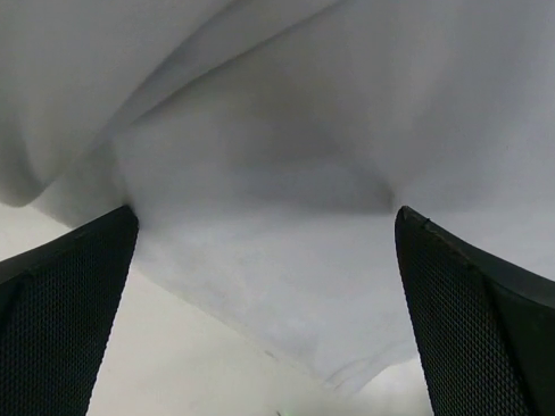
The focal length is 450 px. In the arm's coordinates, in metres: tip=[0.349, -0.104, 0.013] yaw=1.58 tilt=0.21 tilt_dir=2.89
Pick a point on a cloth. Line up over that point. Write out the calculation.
Cloth: at (266, 66)
Spot straight below the gripper: (262, 205)
Offset right in the picture: about 0.001 m
Offset up in the picture: about 0.053 m
Picture right, in the arm's axes = (cos(yaw), sin(yaw)) = (cos(1.58), sin(1.58)) = (-0.009, 1.000)
Picture up, in the arm's axes = (-sin(yaw), cos(yaw)) = (-1.000, -0.009)
Move = offset right * picture right + offset up * picture up = 0.001 * (-0.009, 1.000) + 0.053 * (-1.000, -0.009) = (-0.053, 0.001) m
Goal = tip + move = (0.349, -0.104) + (-0.053, 0.001) = (0.296, -0.103) m
Length of the move = sqrt((-0.053)^2 + 0.001^2) = 0.053 m
Lined up to begin with (within 0.02 m)? 0.053 >= 0.02, so no
